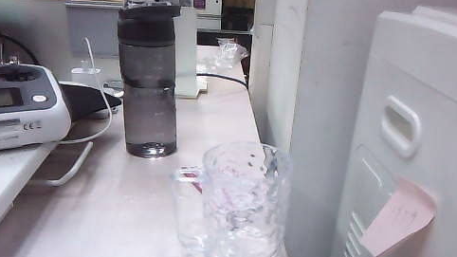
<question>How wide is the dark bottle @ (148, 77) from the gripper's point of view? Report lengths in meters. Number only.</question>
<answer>0.066</answer>
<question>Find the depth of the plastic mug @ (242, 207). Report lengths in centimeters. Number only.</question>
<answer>34.6</answer>
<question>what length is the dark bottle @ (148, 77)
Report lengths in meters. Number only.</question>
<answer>0.194</answer>
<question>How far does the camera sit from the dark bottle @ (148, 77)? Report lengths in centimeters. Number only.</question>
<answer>54.9</answer>
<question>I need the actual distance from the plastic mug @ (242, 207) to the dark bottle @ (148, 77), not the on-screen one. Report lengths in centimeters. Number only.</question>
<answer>28.1</answer>
